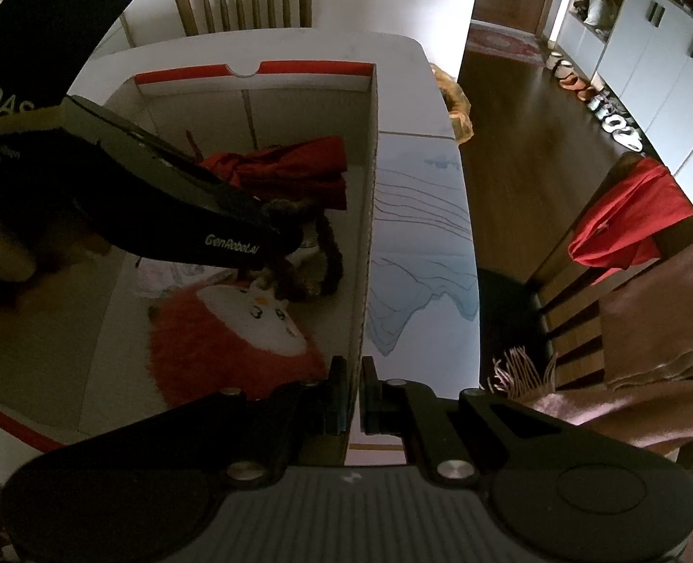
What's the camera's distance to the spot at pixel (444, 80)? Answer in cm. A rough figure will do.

111 cm.

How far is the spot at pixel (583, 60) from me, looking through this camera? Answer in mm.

1702 mm.

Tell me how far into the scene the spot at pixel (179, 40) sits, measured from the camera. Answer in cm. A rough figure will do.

47 cm.

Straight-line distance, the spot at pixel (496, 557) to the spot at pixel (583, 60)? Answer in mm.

2787 mm.

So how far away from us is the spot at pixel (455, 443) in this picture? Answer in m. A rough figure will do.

0.06 m.

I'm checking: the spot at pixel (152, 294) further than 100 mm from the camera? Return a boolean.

True

